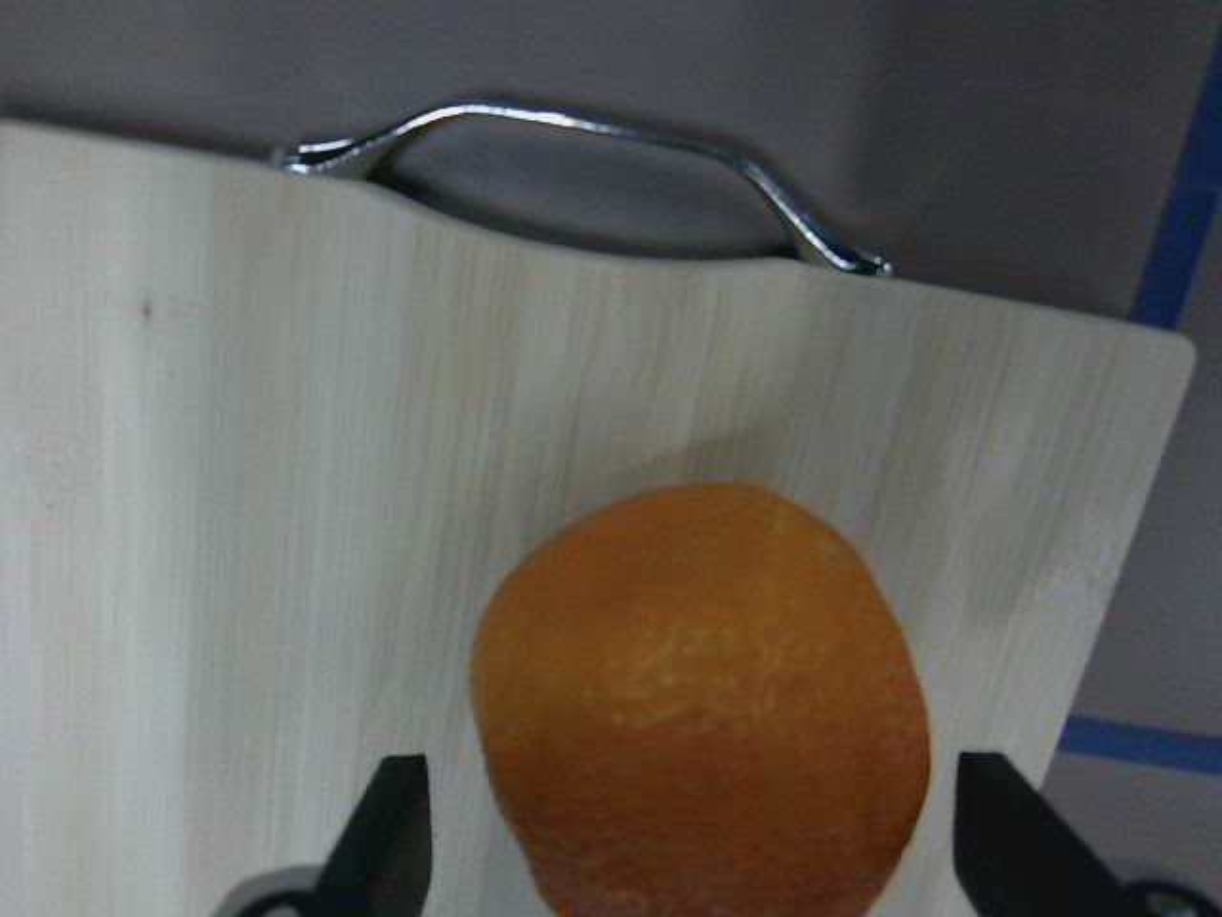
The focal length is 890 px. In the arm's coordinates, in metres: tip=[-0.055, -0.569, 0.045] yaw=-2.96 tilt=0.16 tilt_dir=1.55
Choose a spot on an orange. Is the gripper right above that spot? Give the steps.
Orange: at (703, 700)
Spot straight below the gripper: (679, 689)
Gap right in the picture ≈ 0.001 m
Gap up in the picture ≈ 0.037 m
Picture right, in the arm's axes = (cos(yaw), sin(yaw)) = (cos(-2.96), sin(-2.96)) = (-0.984, -0.181)
Picture up, in the arm's axes = (-sin(yaw), cos(yaw)) = (0.181, -0.984)
Move = gap right × picture right + gap up × picture up = 0.001 × (-0.984, -0.181) + 0.037 × (0.181, -0.984) = (0.006, -0.037) m
New position = tip + move = (-0.055, -0.569) + (0.006, -0.037) = (-0.049, -0.606) m
Length of the move = √(0.006² + (-0.037)²) = 0.037 m
Lined up (within 0.02 m)? 0.037 ≥ 0.02, so no
